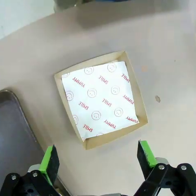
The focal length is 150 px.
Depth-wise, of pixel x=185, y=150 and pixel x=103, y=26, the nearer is pixel x=103, y=26.
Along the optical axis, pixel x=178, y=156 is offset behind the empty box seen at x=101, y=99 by 49 mm.
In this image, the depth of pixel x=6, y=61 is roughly 241 mm.
